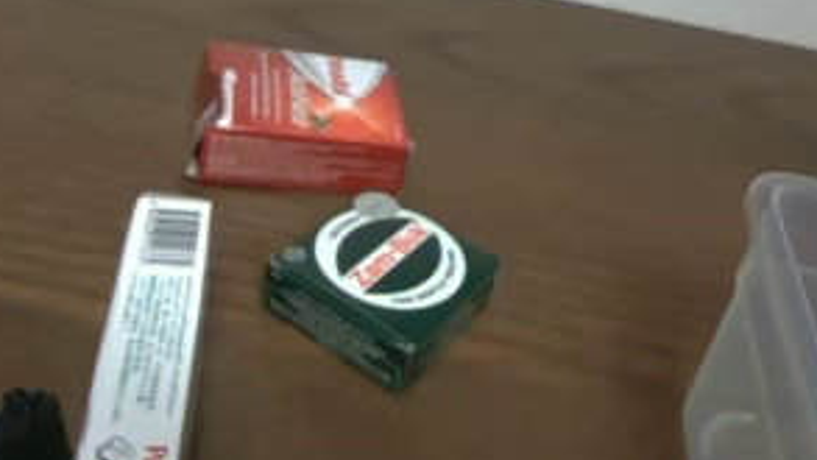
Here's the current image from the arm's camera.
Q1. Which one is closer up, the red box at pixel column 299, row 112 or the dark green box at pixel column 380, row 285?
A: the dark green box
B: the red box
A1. A

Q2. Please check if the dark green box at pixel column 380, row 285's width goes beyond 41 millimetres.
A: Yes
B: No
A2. A

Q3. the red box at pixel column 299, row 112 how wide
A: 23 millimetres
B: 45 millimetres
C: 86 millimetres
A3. C

